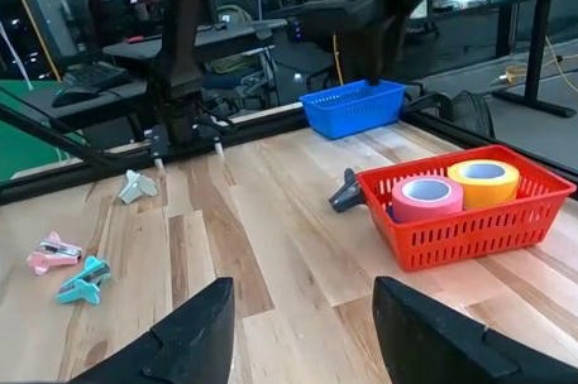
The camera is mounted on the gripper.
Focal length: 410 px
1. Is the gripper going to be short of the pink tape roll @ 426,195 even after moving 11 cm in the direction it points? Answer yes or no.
Yes.
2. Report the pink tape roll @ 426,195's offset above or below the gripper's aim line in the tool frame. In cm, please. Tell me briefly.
It's 5.0 cm down in the gripper's frame.
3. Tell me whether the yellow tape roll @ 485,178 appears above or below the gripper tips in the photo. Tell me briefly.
In the photo, the yellow tape roll @ 485,178 is above the gripper tips.
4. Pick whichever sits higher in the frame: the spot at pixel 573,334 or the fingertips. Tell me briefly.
In the frame, the fingertips appear higher than the spot at pixel 573,334.
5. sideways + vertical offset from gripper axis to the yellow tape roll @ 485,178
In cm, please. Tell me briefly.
Shift 18.1 cm to the right and 3.5 cm down.
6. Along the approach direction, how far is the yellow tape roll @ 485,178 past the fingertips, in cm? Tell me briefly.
Around 25.8 cm forward.
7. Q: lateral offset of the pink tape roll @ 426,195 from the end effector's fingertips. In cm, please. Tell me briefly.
That's 13.2 cm to the right.
